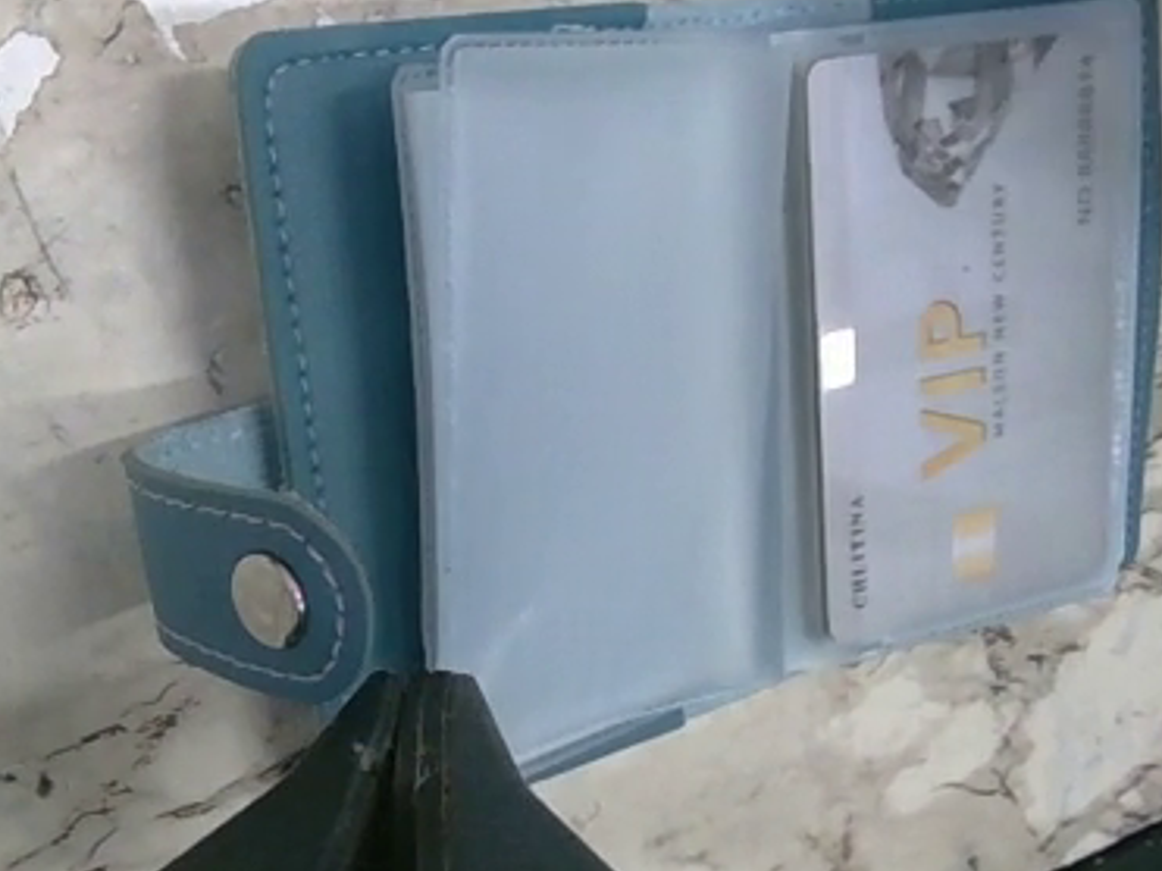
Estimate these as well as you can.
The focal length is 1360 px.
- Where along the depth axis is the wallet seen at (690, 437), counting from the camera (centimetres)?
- It's roughly 18.6 centimetres from the lens.
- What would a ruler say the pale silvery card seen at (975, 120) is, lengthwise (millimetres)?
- About 91 millimetres.
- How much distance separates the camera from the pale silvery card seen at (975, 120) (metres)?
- Approximately 0.194 metres.
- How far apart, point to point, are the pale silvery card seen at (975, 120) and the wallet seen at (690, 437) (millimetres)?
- approx 63 millimetres
